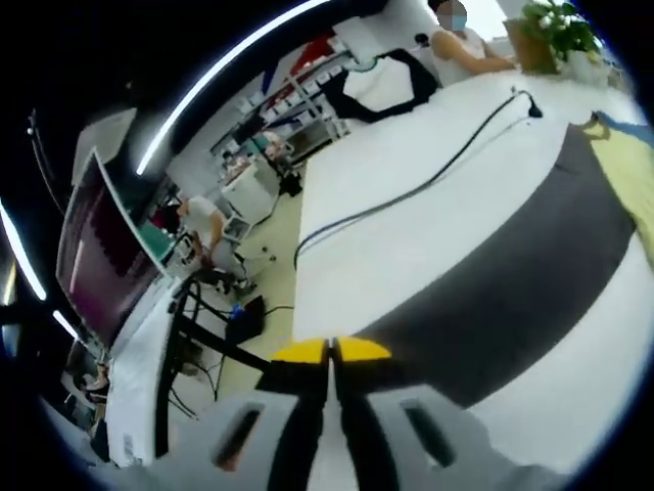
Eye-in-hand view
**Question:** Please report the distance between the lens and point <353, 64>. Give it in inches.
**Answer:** It's about 132.8 inches away.

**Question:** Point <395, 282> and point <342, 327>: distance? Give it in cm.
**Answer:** It's about 6.7 centimetres.

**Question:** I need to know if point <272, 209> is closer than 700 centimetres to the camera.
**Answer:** Yes.

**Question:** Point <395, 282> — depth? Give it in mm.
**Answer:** About 196 millimetres.

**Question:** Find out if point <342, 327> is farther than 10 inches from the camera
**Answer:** No.

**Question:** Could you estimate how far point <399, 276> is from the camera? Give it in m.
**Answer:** Roughly 0.200 metres.

